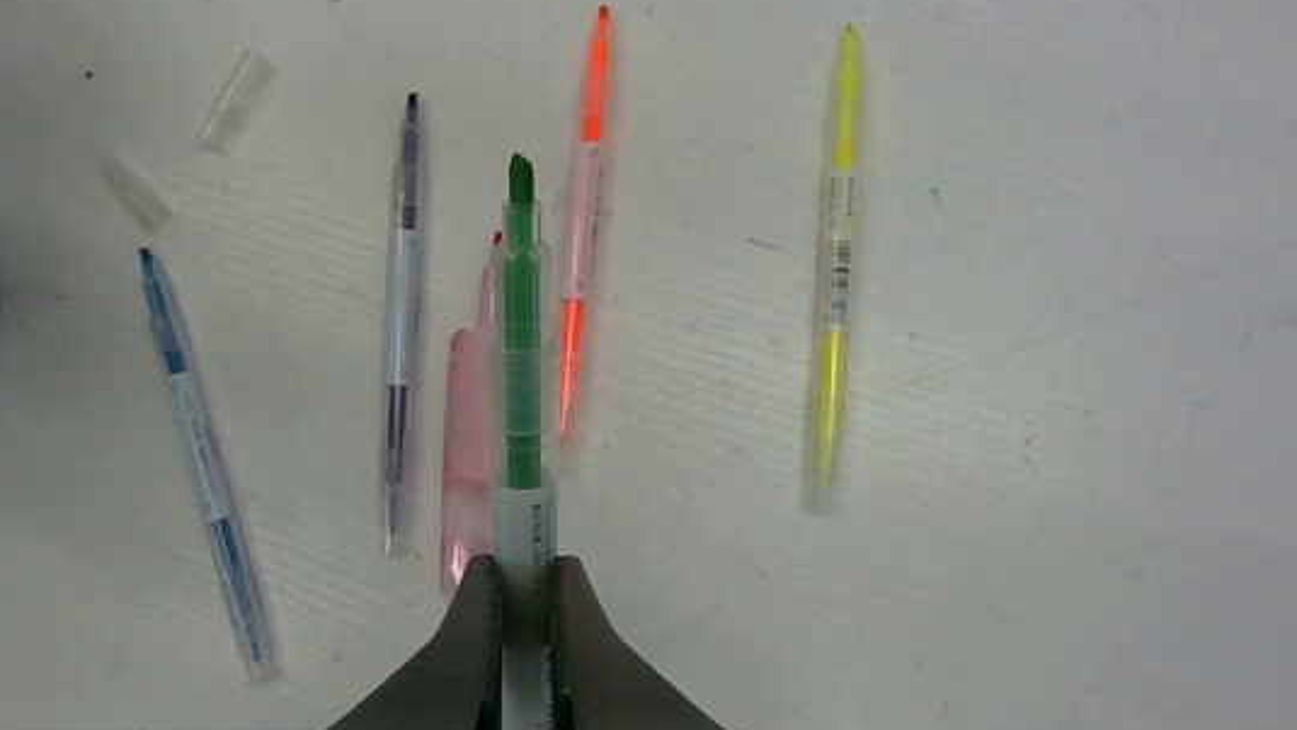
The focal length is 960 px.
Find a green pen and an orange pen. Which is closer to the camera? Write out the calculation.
Green pen: pixel (524, 483), depth ≈ 12.7 cm
Orange pen: pixel (578, 248), depth ≈ 28.8 cm
Depths: 12.7 < 28.8
Closer: green pen
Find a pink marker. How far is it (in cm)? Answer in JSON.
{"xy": [469, 411], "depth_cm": 28.7}
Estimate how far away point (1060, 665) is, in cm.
27.0
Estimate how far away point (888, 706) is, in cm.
27.6
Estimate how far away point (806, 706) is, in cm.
27.9
